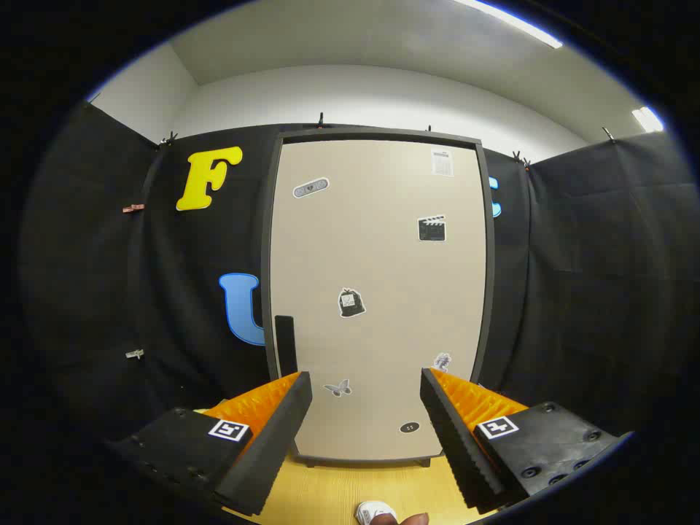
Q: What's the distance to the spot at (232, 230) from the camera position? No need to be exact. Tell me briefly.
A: The spot at (232, 230) lies at roughly 82cm from the camera.
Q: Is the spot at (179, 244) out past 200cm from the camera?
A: no
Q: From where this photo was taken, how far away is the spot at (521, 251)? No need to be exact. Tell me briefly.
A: The spot at (521, 251) is at a depth of 92cm.
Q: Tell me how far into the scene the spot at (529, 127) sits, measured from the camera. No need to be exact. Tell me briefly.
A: The range from the camera to the spot at (529, 127) is 98cm.
